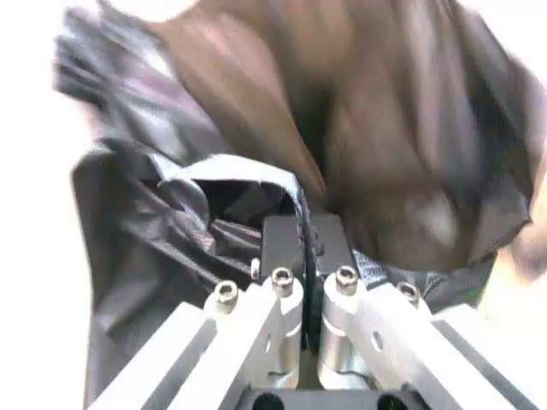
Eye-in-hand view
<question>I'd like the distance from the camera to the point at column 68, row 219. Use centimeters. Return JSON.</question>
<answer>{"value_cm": 19.0}</answer>
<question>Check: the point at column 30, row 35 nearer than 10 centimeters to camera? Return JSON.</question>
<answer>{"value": false}</answer>
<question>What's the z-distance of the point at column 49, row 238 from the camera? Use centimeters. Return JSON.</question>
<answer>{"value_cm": 18.0}</answer>
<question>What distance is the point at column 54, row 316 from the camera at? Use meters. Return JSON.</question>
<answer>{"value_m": 0.174}</answer>
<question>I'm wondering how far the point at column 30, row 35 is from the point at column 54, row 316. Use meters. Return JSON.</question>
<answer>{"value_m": 0.152}</answer>
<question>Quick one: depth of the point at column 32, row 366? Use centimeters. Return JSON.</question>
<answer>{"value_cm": 16.2}</answer>
